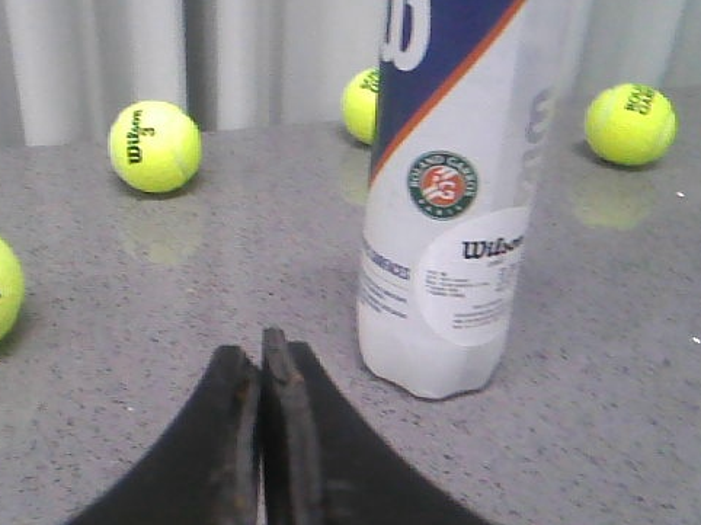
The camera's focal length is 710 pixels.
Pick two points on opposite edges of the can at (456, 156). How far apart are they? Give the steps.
Real size ≈ 6.7 cm
Edges: (373, 149), (538, 163)
Size in the image = √((538 − 373)² + (163 − 149)²) = 166 px
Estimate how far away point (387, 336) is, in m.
0.336
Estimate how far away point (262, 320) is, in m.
0.399
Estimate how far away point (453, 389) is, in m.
0.341
